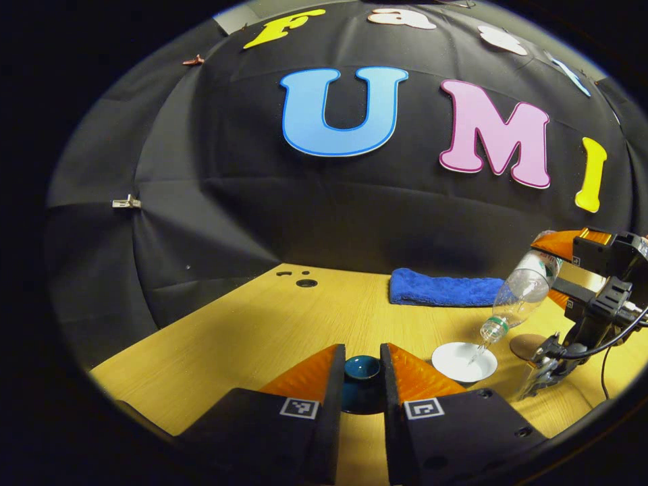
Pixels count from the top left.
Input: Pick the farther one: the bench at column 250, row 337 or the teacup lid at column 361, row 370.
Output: The bench
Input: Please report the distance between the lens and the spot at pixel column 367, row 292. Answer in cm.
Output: 47.3 centimetres
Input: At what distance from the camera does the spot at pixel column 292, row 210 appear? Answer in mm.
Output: 563 millimetres
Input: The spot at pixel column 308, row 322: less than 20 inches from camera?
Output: Yes
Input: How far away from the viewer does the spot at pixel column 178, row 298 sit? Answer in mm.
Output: 560 millimetres
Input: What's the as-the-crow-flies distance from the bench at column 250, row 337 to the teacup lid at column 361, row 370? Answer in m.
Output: 0.238 metres
